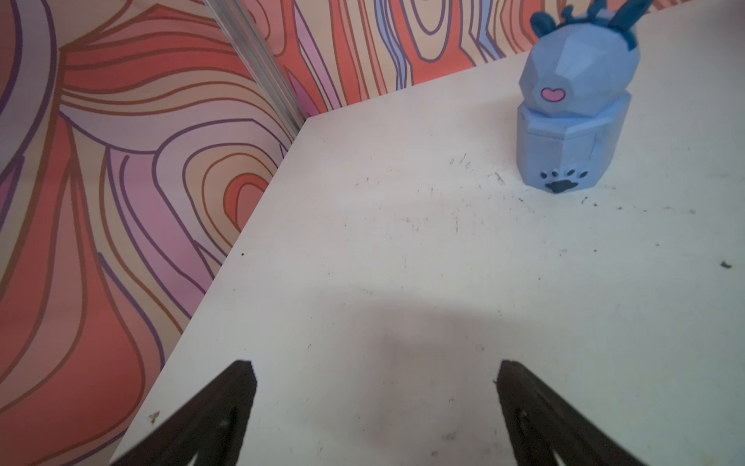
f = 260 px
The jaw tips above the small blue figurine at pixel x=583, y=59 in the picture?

no

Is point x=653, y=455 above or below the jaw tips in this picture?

below

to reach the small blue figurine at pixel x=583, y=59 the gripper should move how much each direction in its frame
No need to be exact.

right: 0.11 m, up: 0.10 m, forward: 0.10 m

